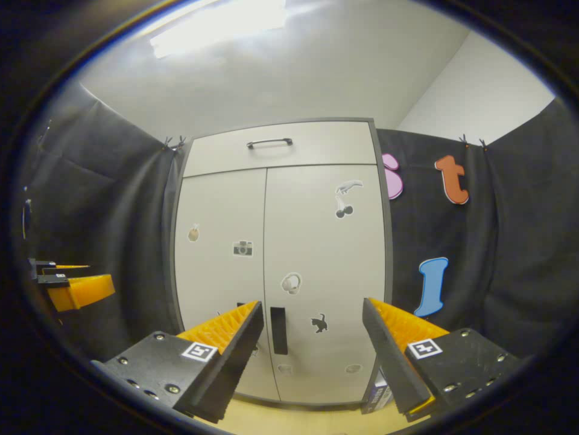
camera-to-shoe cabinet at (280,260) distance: 0.392 meters
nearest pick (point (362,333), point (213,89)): point (362,333)
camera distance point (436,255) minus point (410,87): -0.909 meters
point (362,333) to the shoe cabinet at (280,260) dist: 0.257 meters
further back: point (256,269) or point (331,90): point (331,90)
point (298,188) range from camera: 0.421 meters
